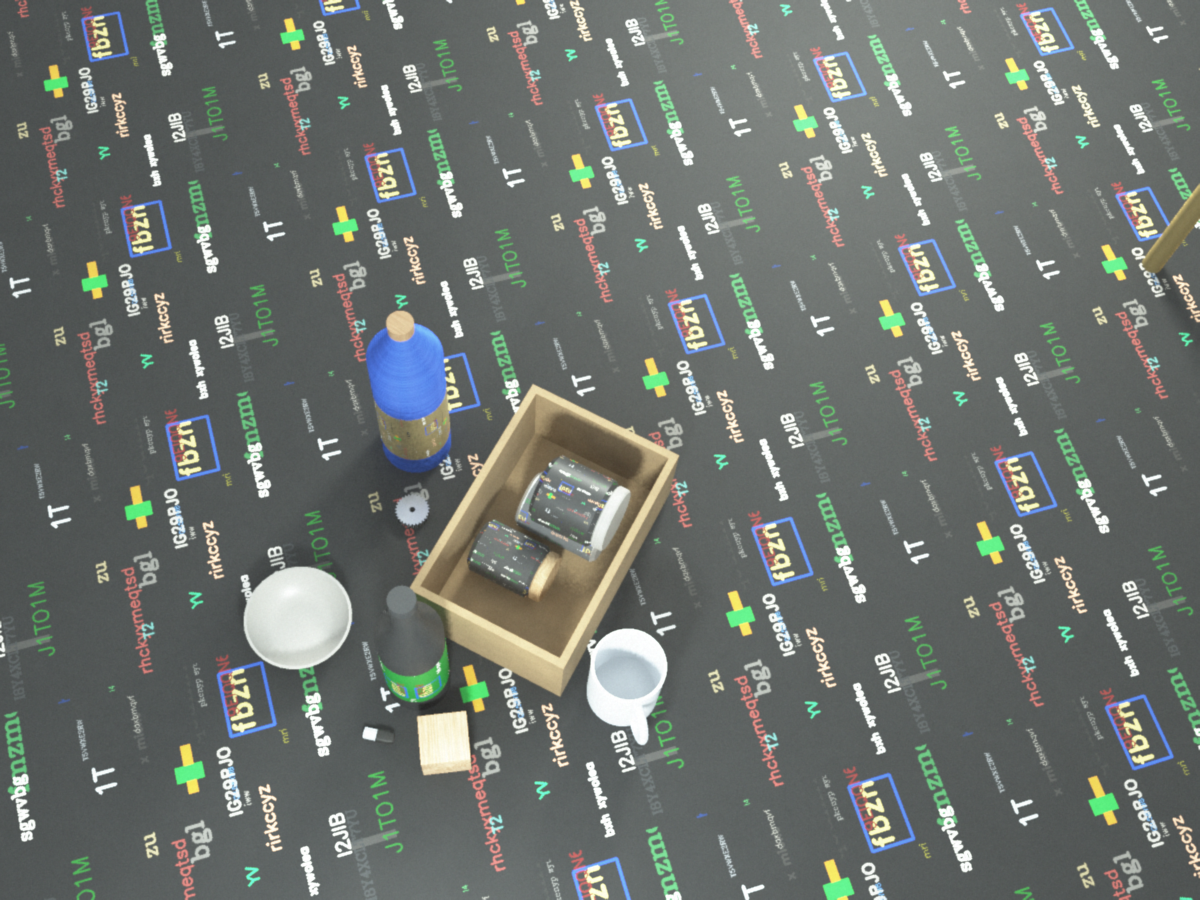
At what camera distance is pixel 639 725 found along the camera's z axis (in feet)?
5.395

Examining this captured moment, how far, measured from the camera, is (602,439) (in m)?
1.796

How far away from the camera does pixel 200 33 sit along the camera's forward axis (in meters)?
2.121

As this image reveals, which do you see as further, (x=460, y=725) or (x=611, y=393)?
(x=611, y=393)

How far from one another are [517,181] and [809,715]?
2.764 feet

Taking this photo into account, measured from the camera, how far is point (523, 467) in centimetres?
186.1

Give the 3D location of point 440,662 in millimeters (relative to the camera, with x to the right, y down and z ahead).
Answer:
(-177, 235, 1609)

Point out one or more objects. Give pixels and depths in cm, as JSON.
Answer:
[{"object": "mug", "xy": [626, 678], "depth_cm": 175.4}, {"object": "bottle", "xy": [412, 651], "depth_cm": 154.2}]

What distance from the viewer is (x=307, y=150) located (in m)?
2.047

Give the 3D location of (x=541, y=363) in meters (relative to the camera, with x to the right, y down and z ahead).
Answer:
(-0.078, -0.115, 1.928)

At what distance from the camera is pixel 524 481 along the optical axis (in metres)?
1.854

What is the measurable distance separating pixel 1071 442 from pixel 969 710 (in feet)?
1.322

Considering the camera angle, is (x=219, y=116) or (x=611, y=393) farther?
(x=219, y=116)

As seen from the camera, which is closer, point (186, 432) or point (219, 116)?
point (186, 432)

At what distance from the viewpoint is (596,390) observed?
1.916 m

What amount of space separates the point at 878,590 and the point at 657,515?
0.960 feet

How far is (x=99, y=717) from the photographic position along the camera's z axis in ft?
5.588

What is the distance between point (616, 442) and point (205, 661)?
56.0cm
